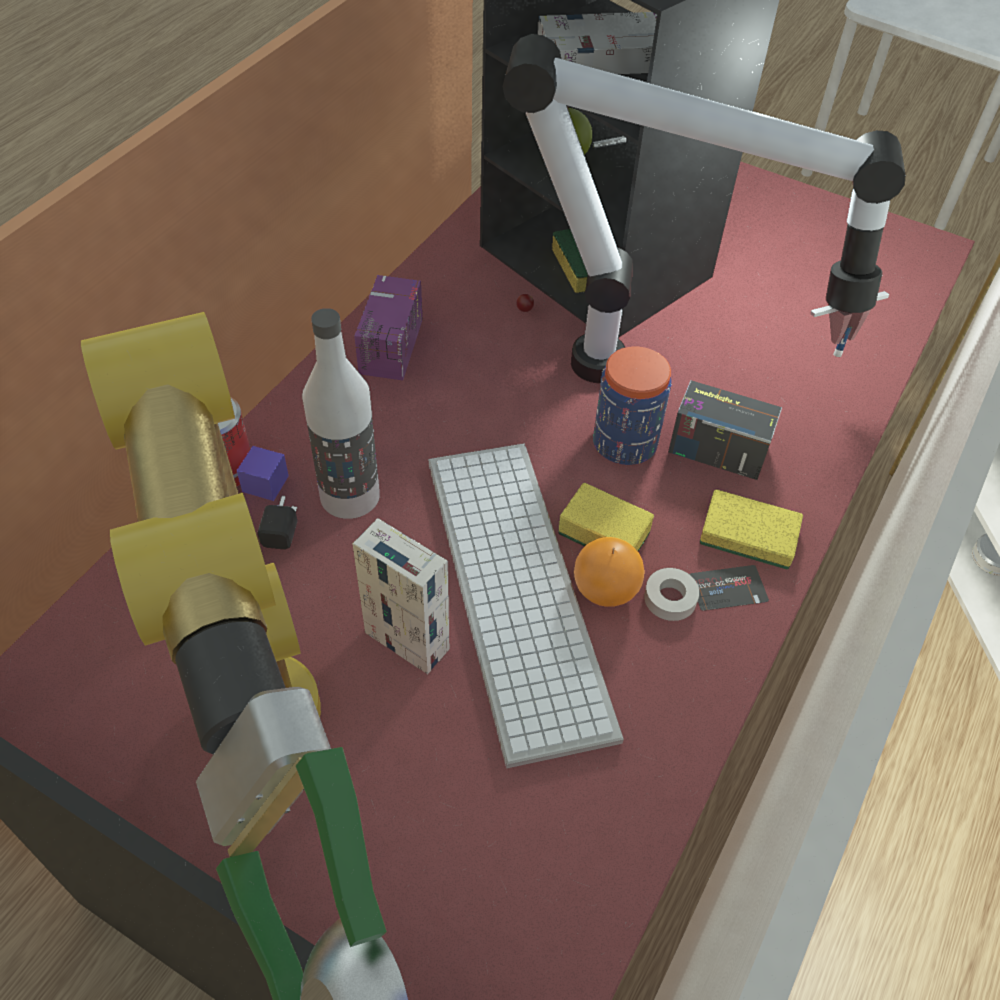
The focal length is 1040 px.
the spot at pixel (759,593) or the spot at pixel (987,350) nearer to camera spot at pixel (987,350)
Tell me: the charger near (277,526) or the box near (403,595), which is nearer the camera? box
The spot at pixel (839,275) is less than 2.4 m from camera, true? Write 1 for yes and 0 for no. 1
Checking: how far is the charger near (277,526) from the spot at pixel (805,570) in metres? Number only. 0.65
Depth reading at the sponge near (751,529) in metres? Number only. 1.28
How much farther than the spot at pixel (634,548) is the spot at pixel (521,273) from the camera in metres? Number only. 0.39
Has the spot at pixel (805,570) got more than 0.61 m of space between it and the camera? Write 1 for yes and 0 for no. 1
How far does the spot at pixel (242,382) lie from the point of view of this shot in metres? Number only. 1.75
